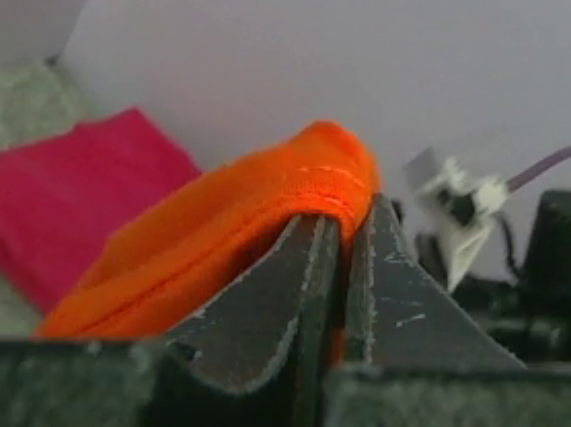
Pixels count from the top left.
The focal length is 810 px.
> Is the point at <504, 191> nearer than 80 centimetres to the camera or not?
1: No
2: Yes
2
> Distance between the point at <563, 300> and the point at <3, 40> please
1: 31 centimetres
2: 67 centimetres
2
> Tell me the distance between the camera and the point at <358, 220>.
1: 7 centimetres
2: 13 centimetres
2
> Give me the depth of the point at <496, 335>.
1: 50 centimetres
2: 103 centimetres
1
